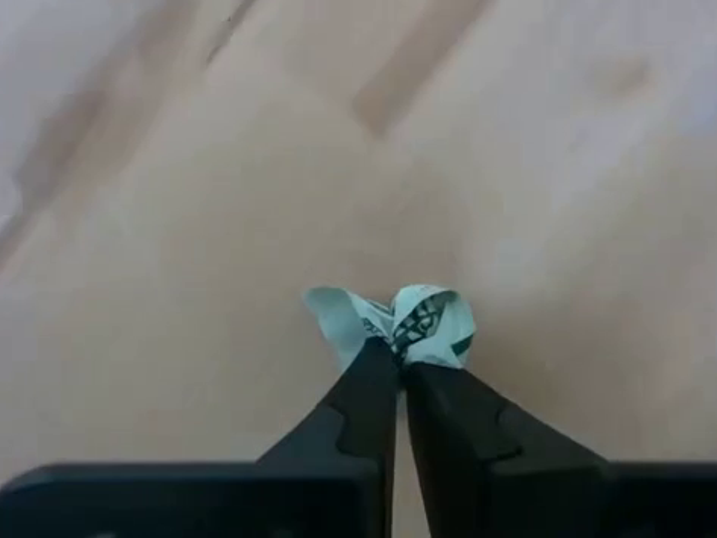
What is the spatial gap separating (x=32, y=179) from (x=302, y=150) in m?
0.07

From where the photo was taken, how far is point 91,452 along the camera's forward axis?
11.8cm

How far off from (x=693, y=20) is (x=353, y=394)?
0.331 ft

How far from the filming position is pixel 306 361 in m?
0.11

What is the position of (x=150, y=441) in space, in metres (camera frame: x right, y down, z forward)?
(-0.050, 0.041, 0.116)

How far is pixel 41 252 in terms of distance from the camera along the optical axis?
117mm

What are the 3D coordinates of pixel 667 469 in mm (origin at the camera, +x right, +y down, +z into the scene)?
(23, 15, 35)

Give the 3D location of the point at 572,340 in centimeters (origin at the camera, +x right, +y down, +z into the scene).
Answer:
(4.6, 1.5, 10.4)

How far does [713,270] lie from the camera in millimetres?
101

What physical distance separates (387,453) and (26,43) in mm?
124

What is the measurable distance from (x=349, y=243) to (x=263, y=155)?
0.03 meters

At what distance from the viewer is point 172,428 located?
11.5 cm

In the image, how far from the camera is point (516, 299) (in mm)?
105

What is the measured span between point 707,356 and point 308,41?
0.353 ft

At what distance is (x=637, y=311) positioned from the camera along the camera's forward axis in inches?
4.05

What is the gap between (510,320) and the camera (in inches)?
4.16

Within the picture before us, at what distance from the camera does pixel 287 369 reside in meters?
0.11

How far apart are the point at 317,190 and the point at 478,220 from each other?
3.5cm
